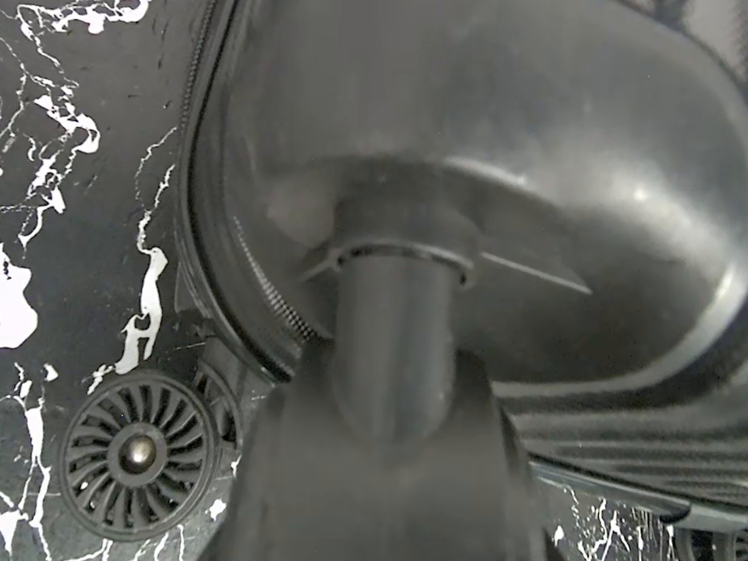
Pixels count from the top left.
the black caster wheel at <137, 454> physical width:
0.060 m
